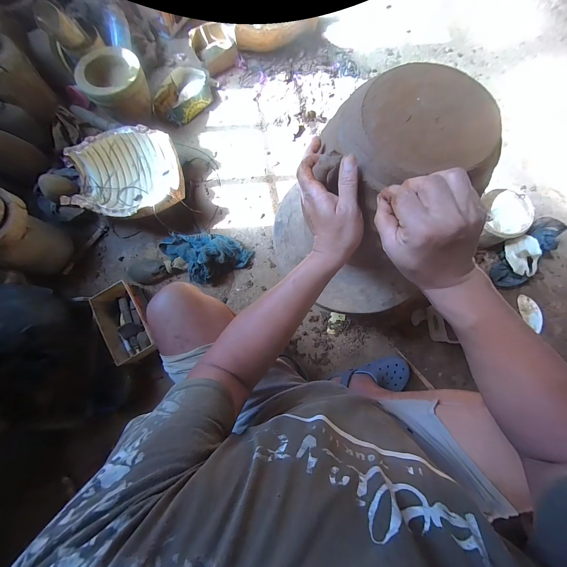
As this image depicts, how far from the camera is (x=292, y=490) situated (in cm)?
18.9

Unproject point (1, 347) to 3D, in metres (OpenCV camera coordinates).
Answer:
(-0.690, 0.156, 0.591)

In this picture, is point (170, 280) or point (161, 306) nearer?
point (161, 306)

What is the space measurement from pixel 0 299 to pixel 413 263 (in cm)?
92.8

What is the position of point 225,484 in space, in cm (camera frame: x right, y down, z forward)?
(-4.5, 15.3, 18.4)

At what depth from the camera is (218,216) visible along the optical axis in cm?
90.0

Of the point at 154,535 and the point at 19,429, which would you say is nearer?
the point at 154,535

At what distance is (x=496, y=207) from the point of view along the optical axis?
2.783ft

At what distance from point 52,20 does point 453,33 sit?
4.866 feet

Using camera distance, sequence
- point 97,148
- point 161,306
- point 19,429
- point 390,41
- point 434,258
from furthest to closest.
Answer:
point 390,41
point 97,148
point 19,429
point 161,306
point 434,258

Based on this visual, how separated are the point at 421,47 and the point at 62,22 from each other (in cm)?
133.3

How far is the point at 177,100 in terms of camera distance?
3.231ft

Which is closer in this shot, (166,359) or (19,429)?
(166,359)

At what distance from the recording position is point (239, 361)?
33.2 cm

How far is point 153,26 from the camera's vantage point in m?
1.05

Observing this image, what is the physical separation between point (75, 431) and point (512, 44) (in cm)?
225.4

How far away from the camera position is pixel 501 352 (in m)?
0.27

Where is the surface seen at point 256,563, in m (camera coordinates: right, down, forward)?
(-0.016, 0.170, 0.147)

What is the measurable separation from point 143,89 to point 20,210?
0.58m

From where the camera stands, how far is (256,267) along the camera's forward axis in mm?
863

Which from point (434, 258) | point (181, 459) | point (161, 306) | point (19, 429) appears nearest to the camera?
point (181, 459)

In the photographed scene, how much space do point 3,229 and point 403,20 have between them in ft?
5.52

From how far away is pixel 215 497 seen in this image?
0.17 meters
